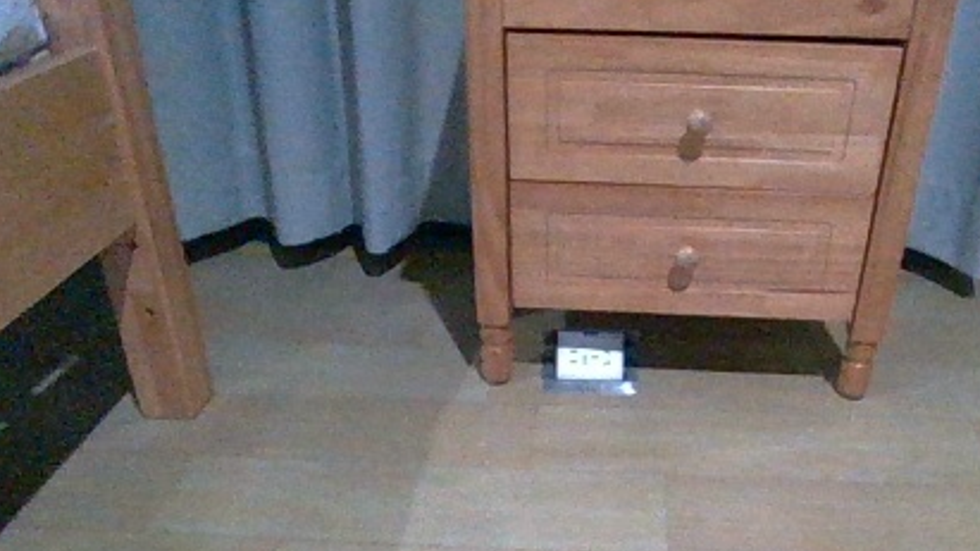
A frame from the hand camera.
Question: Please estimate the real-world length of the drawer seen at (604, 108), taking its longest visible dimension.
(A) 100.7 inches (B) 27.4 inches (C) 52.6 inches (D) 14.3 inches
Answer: D

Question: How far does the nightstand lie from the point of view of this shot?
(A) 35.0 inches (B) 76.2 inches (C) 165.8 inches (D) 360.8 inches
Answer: A

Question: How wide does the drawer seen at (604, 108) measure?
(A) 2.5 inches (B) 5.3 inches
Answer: B

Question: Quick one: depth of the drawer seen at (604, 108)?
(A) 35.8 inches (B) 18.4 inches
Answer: A

